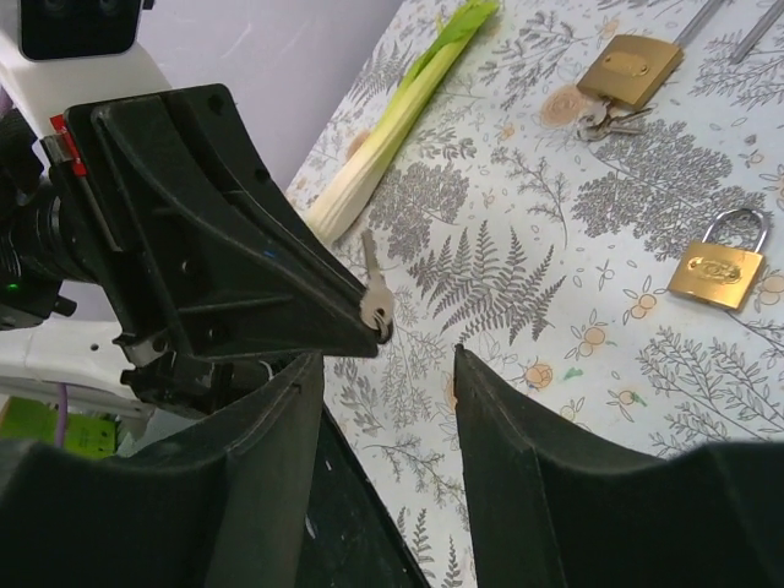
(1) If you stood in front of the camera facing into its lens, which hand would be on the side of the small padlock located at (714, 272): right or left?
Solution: left
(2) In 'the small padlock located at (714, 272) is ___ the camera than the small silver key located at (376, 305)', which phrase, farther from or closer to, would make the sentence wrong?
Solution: closer to
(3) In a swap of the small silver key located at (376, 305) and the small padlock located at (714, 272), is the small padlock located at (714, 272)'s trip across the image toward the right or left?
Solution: left
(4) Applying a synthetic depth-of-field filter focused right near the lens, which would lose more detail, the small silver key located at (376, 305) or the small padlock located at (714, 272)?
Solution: the small padlock
